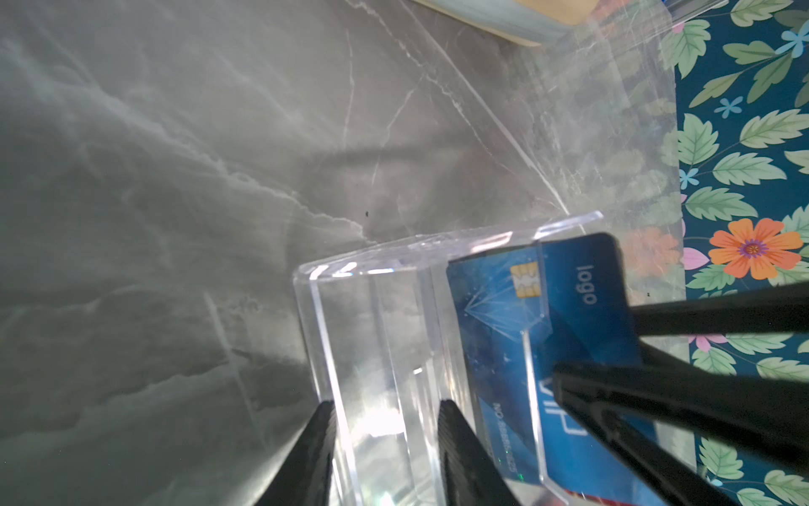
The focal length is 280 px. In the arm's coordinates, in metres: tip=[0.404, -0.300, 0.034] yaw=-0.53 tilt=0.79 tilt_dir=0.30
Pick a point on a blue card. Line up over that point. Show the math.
Blue card: pixel (569, 297)
Spot straight below the gripper: (388, 417)
Offset right in the image ~ 0.041 m
Offset up in the image ~ 0.038 m
Image right, in the arm's axes = (cos(yaw), sin(yaw)) = (cos(-0.53), sin(-0.53)) = (0.863, -0.506)
Image up, in the arm's axes = (-sin(yaw), cos(yaw)) = (0.506, 0.863)
Move = offset right * image right + offset up * image up = 0.041 * (0.863, -0.506) + 0.038 * (0.506, 0.863) = (0.055, 0.012) m
Goal = tip + move = (0.404, -0.300) + (0.055, 0.012) = (0.459, -0.288) m
Distance to move = sqrt(0.055**2 + 0.012**2) = 0.056 m
Already lined up (within 0.02 m)? 0.056 >= 0.02, so no
